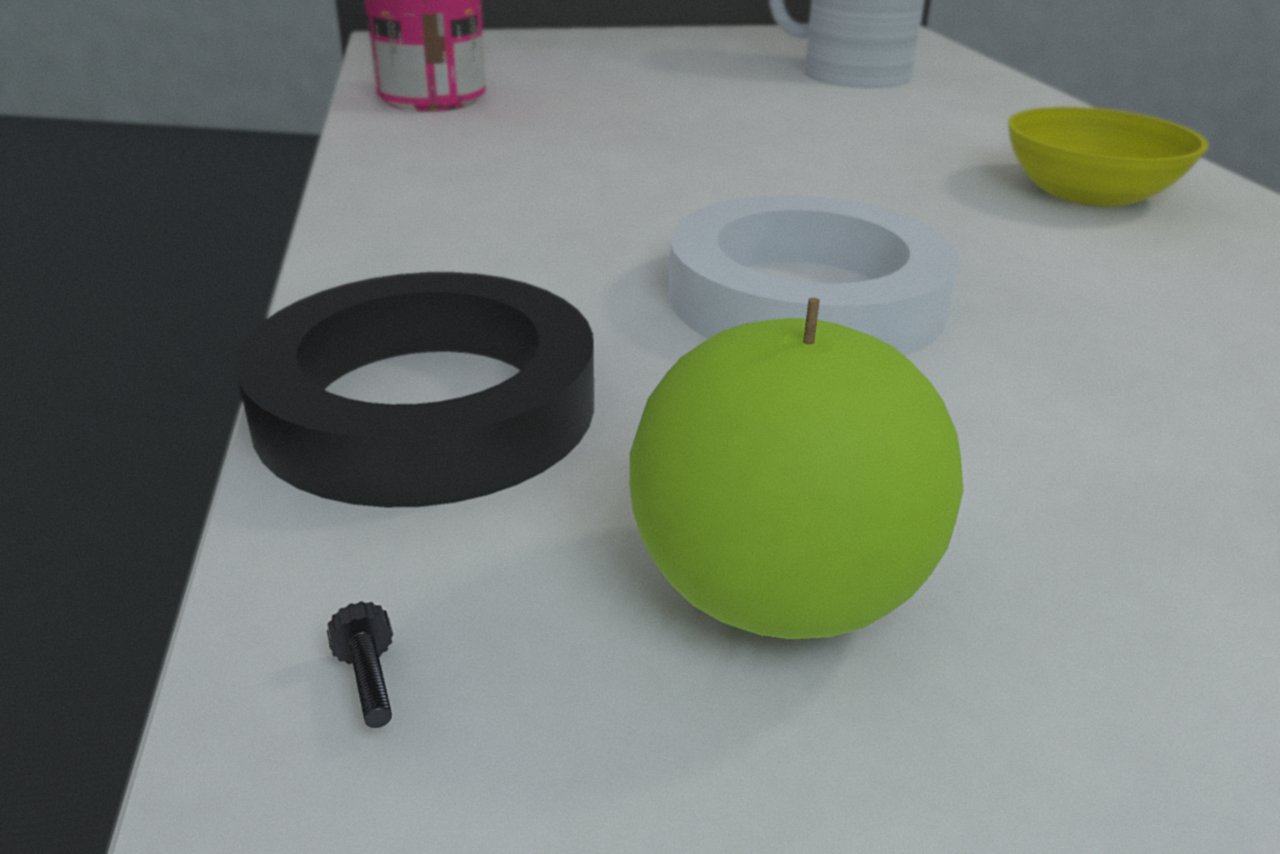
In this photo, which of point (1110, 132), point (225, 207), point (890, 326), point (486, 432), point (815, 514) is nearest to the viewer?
point (815, 514)

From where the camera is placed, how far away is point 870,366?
212 mm

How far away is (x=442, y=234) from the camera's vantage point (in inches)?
17.93

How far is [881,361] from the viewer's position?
21.4 cm

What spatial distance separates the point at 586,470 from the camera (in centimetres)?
29.8

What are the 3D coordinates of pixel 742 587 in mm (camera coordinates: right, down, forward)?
(22, 34, 208)

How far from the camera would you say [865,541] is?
20.0cm

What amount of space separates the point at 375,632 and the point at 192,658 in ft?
0.147

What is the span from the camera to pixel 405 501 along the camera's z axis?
280mm

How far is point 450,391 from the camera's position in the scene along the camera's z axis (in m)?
0.336

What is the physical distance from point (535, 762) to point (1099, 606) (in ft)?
0.488

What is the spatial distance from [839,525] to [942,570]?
79mm

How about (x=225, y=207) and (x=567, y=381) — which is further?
(x=225, y=207)

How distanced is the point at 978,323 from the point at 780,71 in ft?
1.386

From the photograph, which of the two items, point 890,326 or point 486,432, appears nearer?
point 486,432

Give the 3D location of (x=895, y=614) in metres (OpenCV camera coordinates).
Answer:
(0.064, 0.047, 0.248)

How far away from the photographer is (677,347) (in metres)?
0.366

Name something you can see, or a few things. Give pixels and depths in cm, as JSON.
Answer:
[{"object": "bolt", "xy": [363, 647], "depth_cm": 22.2}]
